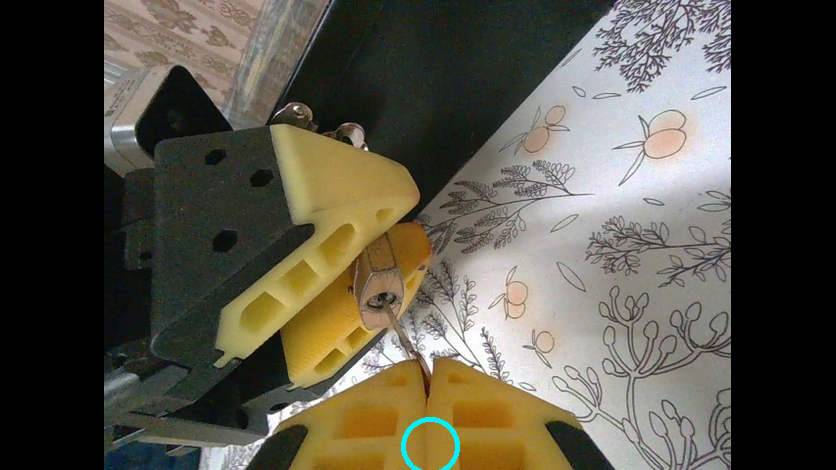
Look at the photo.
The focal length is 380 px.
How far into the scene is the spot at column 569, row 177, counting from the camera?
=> around 13.4cm
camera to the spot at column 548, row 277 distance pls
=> around 13.0cm
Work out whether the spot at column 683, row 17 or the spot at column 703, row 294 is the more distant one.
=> the spot at column 683, row 17
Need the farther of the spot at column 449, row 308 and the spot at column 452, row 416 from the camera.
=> the spot at column 449, row 308
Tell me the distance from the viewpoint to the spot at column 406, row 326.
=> around 18.5cm
